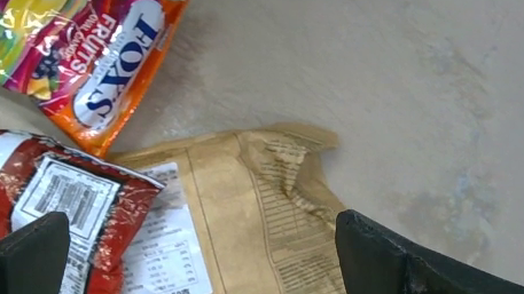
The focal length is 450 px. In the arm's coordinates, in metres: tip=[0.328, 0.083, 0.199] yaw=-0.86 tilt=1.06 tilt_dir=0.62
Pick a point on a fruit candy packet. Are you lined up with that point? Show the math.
Fruit candy packet: at (45, 20)
Where the gripper would land if it went straight down: (169, 231)
Error right in the picture ≈ -0.083 m
Error up in the picture ≈ 0.139 m
Picture right, in the arm's axes = (cos(yaw), sin(yaw)) = (cos(-0.86), sin(-0.86)) = (0.652, -0.758)
Picture up, in the arm's axes = (-sin(yaw), cos(yaw)) = (0.758, 0.652)
Move = error right × picture right + error up × picture up = -0.083 × (0.652, -0.758) + 0.139 × (0.758, 0.652) = (0.051, 0.154) m
New position = tip + move = (0.328, 0.083) + (0.051, 0.154) = (0.379, 0.237) m
Length of the move = √(0.051² + 0.154²) = 0.162 m
Lined up (within 0.02 m)? 0.162 ≥ 0.02, so no
